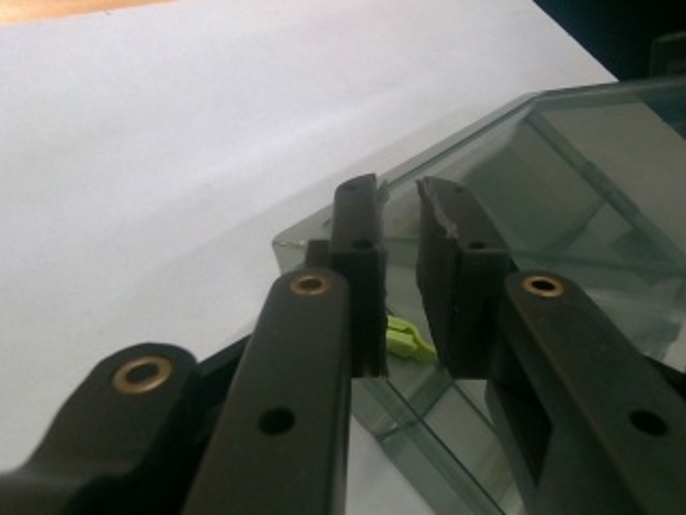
Operator: How far does the camera sit from the surface at (363, 106) (m)? Tell me briefly.
Robot: 0.282 meters.
Operator: How far does the camera sit from the surface at (393, 473) (m)? Tell me briefly.
Robot: 0.177 meters.
Operator: How far does the camera sit from the surface at (91, 63) (m)? Tell me briefly.
Robot: 0.227 meters.
Operator: How far does the camera sit from the surface at (22, 91) (m)? Tell me briefly.
Robot: 0.207 meters.
Operator: How far does the camera sit from the surface at (176, 127) (m)? Tell me briefly.
Robot: 0.226 meters.
Operator: How far does the camera sit from the surface at (262, 101) (m)? Tell me briefly.
Robot: 0.254 meters.
